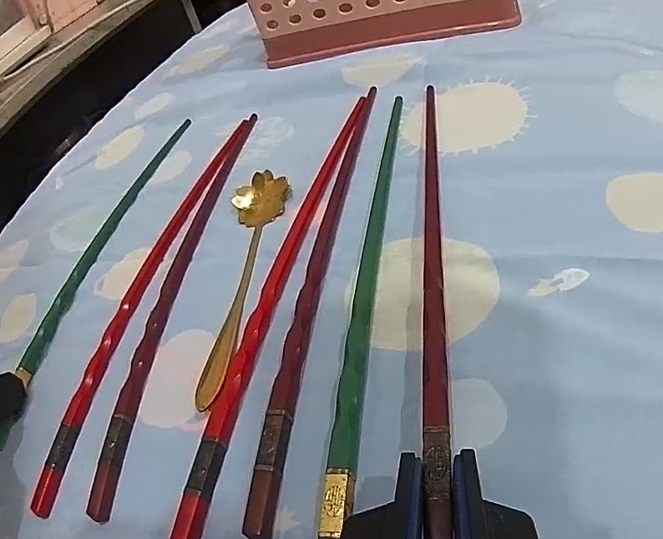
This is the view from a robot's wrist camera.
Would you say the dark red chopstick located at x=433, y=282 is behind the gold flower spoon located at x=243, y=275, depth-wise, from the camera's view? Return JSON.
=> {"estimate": false}
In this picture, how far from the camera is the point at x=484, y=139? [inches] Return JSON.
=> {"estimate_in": 9}
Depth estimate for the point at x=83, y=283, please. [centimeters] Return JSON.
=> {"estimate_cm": 26}
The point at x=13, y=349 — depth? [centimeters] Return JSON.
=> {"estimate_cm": 25}
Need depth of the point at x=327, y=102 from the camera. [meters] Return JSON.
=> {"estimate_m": 0.29}
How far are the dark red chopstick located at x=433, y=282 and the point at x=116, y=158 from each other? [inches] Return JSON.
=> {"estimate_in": 11}
